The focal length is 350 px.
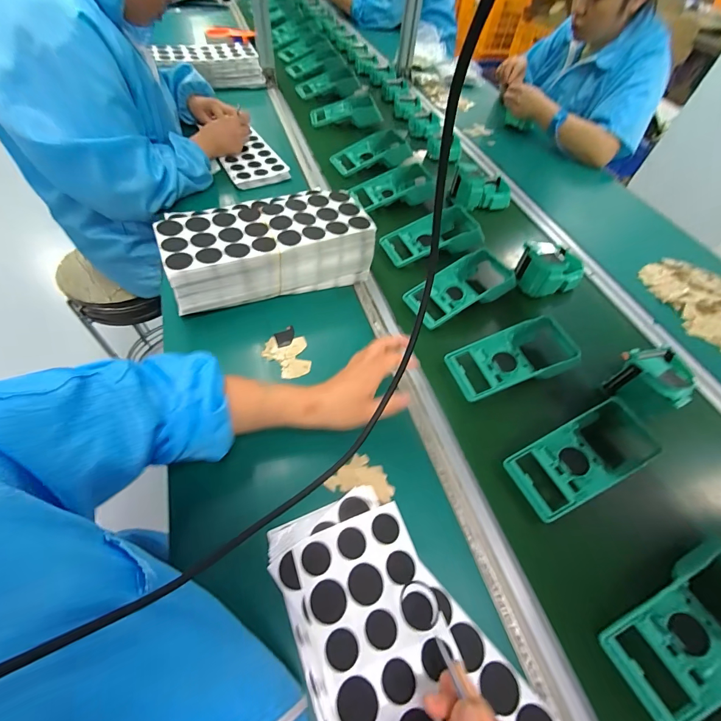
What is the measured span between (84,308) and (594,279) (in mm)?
1154

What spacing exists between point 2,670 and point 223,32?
64.34 inches

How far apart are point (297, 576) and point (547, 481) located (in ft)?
1.03

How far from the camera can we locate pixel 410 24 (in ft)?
3.52

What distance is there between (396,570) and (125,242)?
2.576 ft

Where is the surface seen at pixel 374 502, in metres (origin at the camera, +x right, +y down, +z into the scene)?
(0.016, 0.156, 0.381)

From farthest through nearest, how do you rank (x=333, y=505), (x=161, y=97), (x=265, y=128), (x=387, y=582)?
1. (x=265, y=128)
2. (x=161, y=97)
3. (x=333, y=505)
4. (x=387, y=582)

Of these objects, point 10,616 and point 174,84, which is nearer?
point 10,616

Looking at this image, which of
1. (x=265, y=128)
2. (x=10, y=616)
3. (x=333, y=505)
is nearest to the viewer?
(x=10, y=616)

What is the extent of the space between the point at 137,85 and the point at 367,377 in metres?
0.65

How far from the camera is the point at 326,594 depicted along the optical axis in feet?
1.07

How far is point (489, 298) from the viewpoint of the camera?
57.5cm

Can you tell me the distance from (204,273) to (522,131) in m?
1.03

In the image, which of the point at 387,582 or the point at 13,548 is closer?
the point at 13,548

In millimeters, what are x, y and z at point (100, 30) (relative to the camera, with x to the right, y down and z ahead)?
(-381, -484, 507)

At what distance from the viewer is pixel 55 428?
23.6cm

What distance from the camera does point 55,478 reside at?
0.751 ft

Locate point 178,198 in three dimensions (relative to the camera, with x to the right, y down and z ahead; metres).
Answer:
(-0.358, -0.319, 0.682)

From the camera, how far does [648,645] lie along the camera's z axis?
330mm

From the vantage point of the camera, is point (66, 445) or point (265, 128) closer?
point (66, 445)

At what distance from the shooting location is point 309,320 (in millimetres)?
553

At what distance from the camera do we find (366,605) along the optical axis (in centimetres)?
32.7

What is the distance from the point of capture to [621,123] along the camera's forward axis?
85.3 cm
